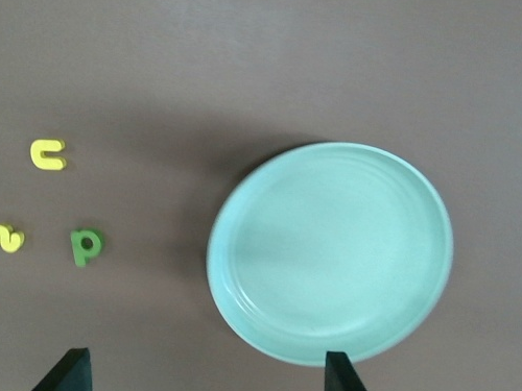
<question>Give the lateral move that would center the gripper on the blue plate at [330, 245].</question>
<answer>3.6 in to the right</answer>
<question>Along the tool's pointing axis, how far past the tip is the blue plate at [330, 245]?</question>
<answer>7.2 in</answer>
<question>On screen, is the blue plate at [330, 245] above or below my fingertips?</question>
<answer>above</answer>
